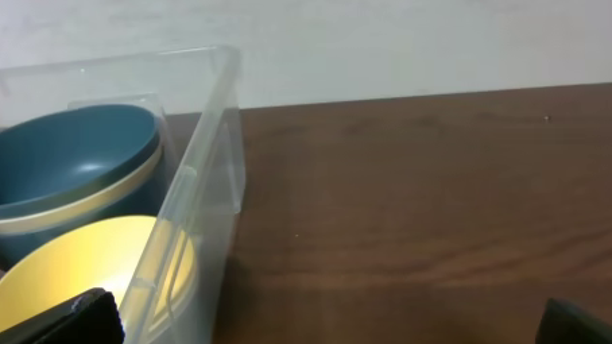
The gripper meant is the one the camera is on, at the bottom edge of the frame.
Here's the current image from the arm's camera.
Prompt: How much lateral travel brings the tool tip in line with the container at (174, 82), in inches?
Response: 5.7 left

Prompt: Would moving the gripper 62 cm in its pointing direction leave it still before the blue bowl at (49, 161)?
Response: No

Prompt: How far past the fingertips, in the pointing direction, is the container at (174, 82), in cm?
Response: 34.4

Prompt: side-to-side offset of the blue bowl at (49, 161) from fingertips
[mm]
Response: 253 left

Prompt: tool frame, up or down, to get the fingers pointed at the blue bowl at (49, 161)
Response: down

